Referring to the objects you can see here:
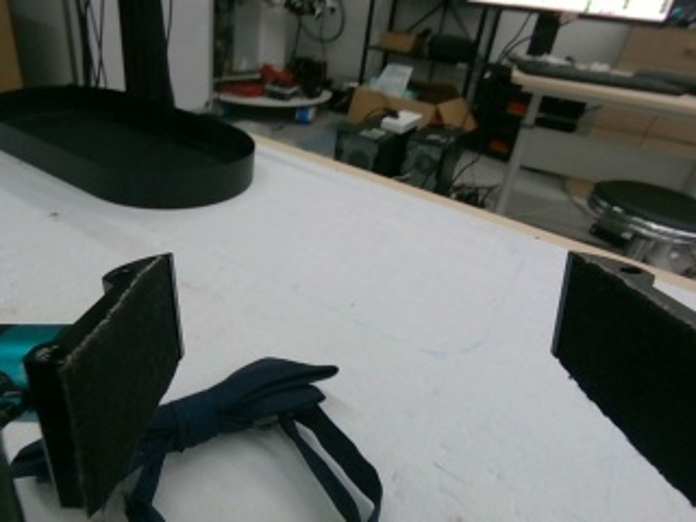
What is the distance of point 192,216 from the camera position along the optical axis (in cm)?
36.1

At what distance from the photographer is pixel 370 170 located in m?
1.673

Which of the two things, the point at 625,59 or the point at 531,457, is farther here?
the point at 625,59

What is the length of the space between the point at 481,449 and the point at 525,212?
7.010ft

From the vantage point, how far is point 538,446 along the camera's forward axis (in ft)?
0.725

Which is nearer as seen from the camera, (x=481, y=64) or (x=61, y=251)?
(x=61, y=251)

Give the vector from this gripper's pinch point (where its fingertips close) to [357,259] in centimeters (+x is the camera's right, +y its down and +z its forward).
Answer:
(0.5, -0.7, 23.2)

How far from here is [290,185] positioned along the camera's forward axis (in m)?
0.442

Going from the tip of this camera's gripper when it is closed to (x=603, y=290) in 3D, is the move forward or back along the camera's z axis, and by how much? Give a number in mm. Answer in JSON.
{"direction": "back", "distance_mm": 24}

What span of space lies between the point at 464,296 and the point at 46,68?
2373 mm

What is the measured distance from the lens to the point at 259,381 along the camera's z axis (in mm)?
189

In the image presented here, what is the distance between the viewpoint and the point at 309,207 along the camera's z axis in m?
0.408

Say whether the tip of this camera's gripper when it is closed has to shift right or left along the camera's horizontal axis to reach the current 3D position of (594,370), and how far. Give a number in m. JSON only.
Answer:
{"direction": "right", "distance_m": 0.045}

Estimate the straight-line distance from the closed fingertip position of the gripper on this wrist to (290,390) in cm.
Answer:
9.7

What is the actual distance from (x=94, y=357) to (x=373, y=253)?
296 mm

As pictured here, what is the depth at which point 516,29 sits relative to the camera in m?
2.843

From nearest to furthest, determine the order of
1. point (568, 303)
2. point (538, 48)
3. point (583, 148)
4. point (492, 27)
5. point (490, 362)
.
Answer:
point (568, 303) → point (490, 362) → point (538, 48) → point (583, 148) → point (492, 27)

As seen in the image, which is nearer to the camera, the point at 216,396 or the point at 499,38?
the point at 216,396

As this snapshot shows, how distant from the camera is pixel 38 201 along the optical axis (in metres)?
0.344

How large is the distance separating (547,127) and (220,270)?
201.7cm

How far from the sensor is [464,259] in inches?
14.50

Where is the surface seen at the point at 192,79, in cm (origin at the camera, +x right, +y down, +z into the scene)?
(-87.7, -102.3, 260.0)

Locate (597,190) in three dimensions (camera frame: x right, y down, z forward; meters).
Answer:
(0.683, -0.195, 1.343)

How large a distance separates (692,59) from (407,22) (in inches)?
67.05

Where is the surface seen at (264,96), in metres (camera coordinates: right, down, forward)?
(-0.525, -1.025, 2.918)

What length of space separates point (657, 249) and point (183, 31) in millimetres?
2368

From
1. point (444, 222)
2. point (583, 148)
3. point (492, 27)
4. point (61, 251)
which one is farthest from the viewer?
point (492, 27)
